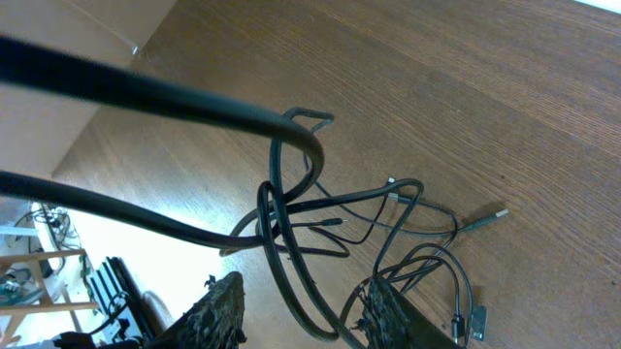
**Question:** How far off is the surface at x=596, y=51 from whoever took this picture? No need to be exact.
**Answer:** Around 14in.

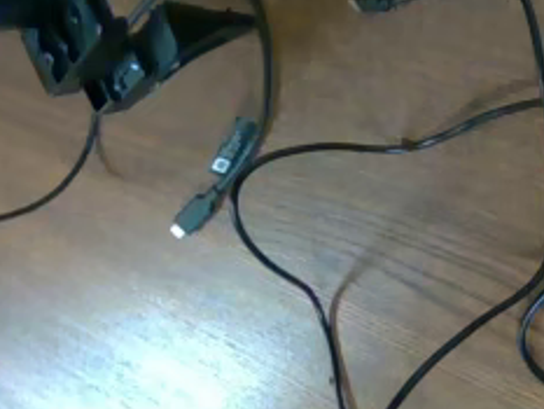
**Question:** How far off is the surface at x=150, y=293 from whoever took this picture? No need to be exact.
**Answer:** Around 18in.

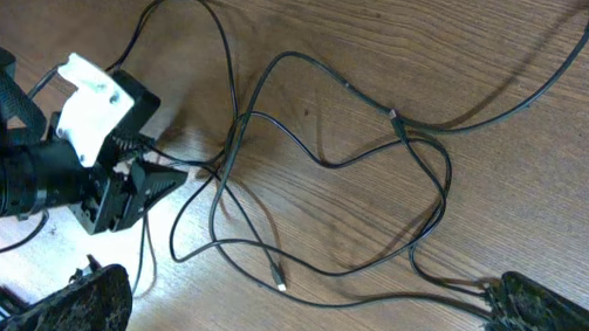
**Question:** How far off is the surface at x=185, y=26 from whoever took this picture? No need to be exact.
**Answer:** Around 16in.

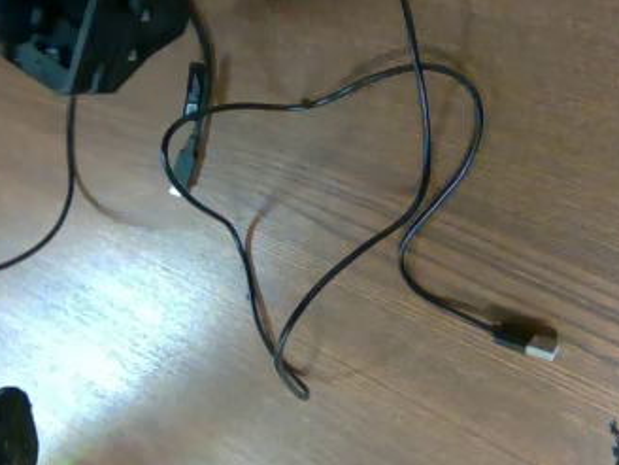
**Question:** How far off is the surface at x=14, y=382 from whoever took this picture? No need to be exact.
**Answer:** Around 21in.

